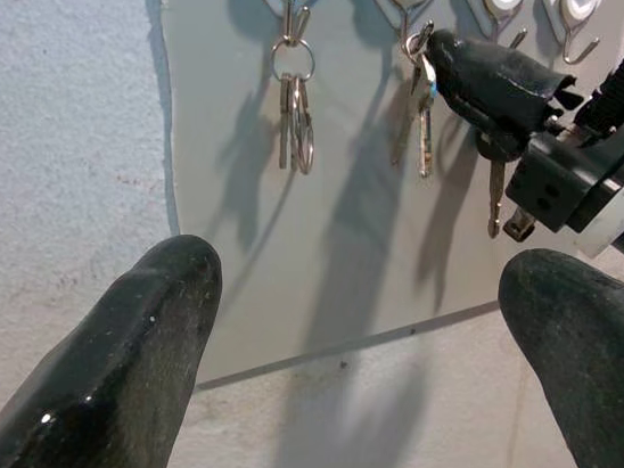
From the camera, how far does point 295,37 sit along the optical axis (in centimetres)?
20.2

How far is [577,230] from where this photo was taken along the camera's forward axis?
0.549 ft

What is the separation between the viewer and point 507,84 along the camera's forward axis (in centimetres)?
18.3

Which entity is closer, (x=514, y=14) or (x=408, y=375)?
(x=514, y=14)

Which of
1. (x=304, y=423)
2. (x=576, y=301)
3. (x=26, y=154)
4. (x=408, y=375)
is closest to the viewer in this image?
(x=576, y=301)

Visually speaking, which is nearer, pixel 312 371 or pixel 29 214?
pixel 29 214

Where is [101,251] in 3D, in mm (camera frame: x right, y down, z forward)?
(-89, 7, 198)

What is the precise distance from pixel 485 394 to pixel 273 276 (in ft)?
0.711

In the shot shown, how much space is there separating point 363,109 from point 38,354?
18.3 centimetres

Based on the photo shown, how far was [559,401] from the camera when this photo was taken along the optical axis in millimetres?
81

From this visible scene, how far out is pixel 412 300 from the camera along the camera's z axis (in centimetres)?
28.2

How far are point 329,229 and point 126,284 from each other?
168mm

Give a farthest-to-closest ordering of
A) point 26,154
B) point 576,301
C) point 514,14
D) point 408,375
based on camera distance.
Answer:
1. point 408,375
2. point 514,14
3. point 26,154
4. point 576,301

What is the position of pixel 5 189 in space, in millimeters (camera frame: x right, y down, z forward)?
(-115, -17, 177)

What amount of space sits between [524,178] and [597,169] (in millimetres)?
26

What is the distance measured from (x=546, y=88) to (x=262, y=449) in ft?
0.772

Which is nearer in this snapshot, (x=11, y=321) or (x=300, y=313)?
(x=11, y=321)

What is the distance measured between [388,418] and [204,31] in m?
0.257

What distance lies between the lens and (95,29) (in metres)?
0.173

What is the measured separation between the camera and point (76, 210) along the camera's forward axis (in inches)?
7.44

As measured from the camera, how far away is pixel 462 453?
0.360m

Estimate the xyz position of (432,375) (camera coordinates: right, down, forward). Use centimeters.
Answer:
(8.2, 9.6, 31.4)

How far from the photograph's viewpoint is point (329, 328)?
260 mm
